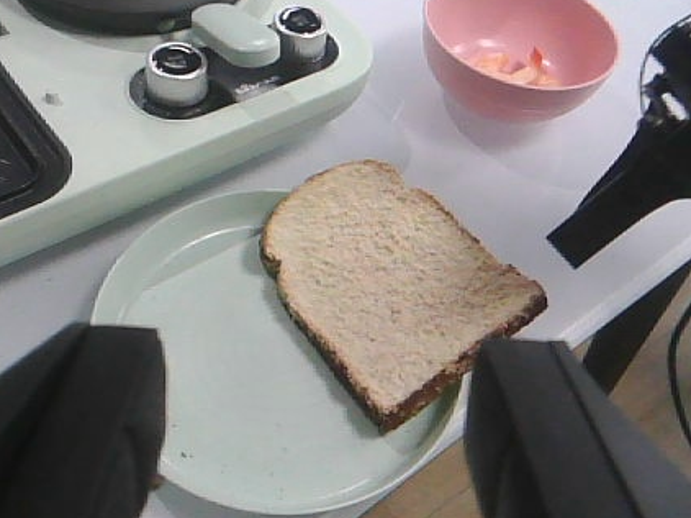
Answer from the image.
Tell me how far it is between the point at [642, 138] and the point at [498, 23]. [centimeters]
26.5 cm
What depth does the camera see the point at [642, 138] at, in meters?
0.356 m
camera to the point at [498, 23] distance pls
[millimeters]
591 mm
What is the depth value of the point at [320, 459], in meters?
0.385 m
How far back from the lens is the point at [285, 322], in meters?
0.433 m
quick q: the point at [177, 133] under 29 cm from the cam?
no
